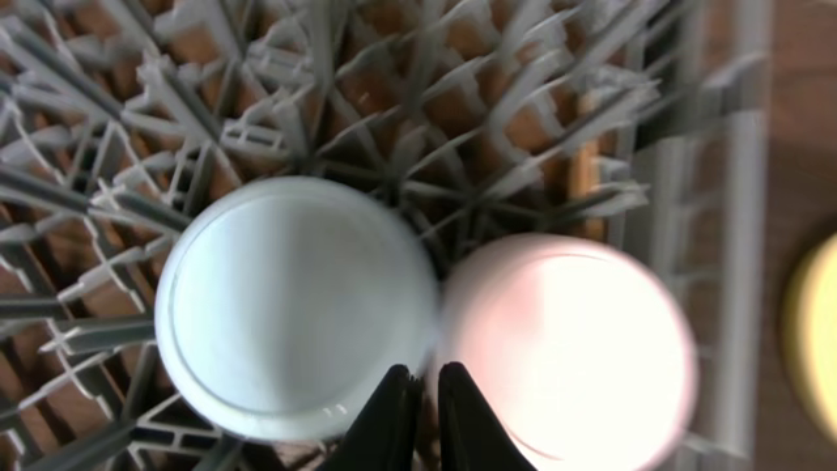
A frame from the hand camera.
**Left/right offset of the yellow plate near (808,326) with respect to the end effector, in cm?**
right 27.6

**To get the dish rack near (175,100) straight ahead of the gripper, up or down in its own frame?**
up

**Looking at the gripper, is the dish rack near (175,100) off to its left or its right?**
left

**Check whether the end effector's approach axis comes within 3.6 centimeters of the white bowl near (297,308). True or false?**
False

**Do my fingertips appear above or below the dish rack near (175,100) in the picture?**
Below

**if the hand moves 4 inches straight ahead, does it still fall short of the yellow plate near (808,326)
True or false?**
True

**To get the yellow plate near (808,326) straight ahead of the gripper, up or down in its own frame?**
down

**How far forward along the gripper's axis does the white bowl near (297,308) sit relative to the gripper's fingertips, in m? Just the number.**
0.054

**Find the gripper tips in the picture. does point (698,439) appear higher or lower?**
Lower

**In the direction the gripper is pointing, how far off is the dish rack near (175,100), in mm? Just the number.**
117

